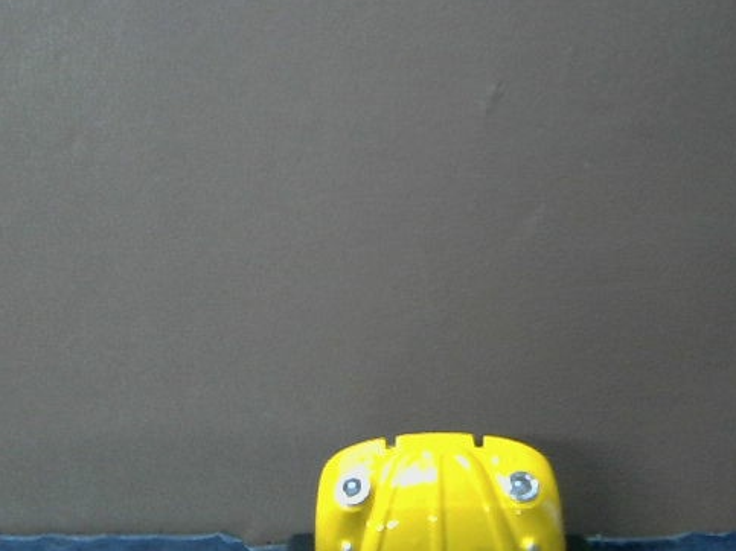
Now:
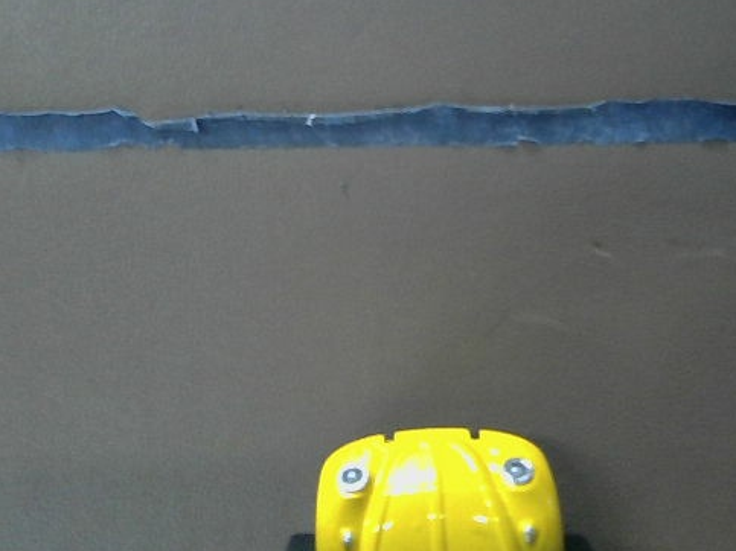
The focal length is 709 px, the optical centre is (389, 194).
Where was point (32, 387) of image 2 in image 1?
out of view
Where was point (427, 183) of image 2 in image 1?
out of view
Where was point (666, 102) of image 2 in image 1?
out of view
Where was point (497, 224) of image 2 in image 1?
out of view
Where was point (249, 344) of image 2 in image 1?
out of view
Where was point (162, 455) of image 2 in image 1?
out of view
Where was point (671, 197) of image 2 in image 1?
out of view
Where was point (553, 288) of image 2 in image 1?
out of view
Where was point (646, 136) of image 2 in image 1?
out of view
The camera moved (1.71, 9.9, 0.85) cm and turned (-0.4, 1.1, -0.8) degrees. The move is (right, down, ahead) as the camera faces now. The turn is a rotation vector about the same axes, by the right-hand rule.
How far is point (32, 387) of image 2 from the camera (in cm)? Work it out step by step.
Same point in image 1: out of view, so can't triangulate
Depth ≈ 16.3 cm
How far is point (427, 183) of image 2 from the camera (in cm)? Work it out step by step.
Same point in image 1: out of view, so can't triangulate
Depth ≈ 15.9 cm
